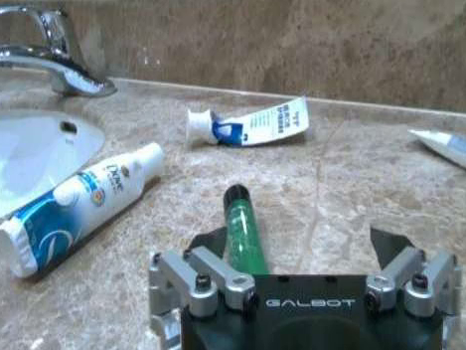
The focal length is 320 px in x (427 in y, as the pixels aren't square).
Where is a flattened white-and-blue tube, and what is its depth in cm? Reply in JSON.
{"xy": [251, 125], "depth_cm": 41.3}
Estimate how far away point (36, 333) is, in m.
0.211
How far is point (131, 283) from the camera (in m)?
0.239
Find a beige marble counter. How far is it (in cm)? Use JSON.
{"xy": [429, 216], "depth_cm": 27.8}
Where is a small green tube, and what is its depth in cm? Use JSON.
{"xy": [242, 229], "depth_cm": 24.2}
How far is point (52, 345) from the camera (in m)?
0.203
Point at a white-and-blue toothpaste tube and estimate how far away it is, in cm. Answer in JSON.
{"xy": [79, 200], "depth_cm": 26.5}
